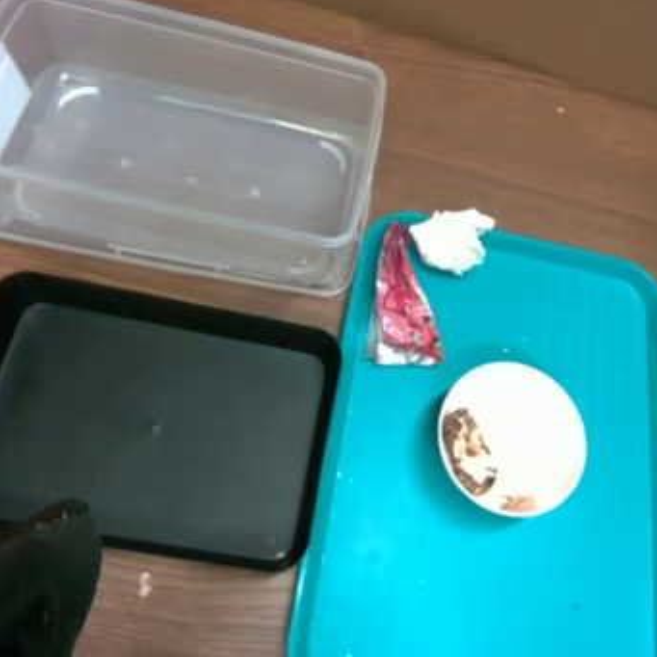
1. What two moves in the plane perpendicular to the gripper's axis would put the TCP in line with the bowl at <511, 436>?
right by 9.1 cm, down by 24.7 cm
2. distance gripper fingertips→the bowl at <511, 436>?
43.6 cm
